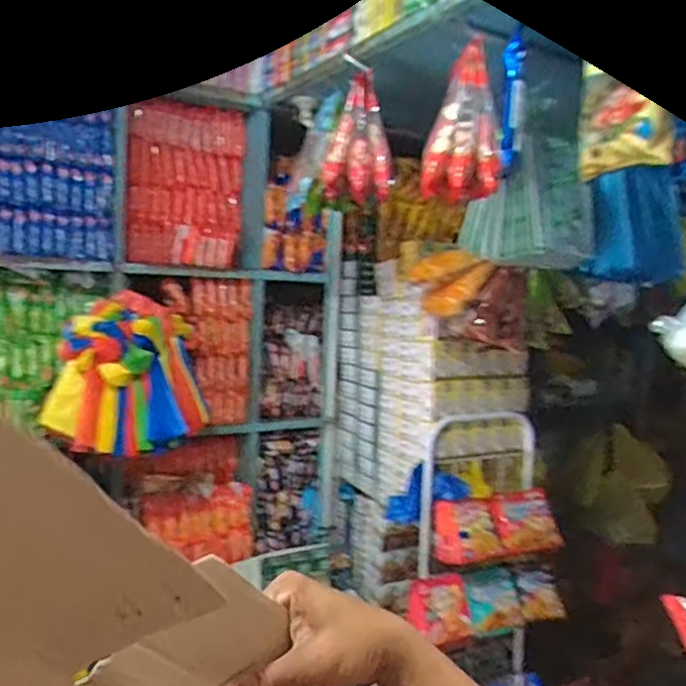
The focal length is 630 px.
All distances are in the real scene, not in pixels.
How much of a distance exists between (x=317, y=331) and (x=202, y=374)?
0.346 metres

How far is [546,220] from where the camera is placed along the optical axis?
3.345 ft

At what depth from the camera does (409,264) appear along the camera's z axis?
1355 millimetres

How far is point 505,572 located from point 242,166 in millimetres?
1161

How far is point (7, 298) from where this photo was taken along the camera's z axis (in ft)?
4.578

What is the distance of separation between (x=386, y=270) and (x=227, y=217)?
1.461ft

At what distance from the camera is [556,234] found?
101.8 centimetres

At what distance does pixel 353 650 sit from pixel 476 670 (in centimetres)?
126.4

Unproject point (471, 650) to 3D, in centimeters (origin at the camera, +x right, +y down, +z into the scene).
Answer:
(30.6, 73.3, 150.8)

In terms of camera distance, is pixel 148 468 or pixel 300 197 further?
pixel 148 468

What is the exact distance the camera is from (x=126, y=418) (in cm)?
130.1

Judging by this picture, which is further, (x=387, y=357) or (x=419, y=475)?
(x=387, y=357)

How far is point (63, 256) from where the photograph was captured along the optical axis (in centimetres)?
136.7

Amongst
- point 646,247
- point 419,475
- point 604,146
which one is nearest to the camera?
point 604,146

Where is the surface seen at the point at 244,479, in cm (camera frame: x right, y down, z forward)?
(-26.2, 36.2, 168.4)

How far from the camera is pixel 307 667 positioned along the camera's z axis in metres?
0.382

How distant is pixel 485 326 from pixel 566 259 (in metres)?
0.276

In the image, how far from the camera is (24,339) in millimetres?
1338

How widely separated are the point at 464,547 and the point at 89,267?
100.7 centimetres

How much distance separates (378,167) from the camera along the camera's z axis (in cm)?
108.7

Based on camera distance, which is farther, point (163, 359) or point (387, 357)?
point (387, 357)

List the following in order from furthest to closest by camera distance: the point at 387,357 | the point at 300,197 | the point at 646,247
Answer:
the point at 387,357 → the point at 300,197 → the point at 646,247

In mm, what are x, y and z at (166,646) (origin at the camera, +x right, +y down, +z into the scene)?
(-98, 168, 351)
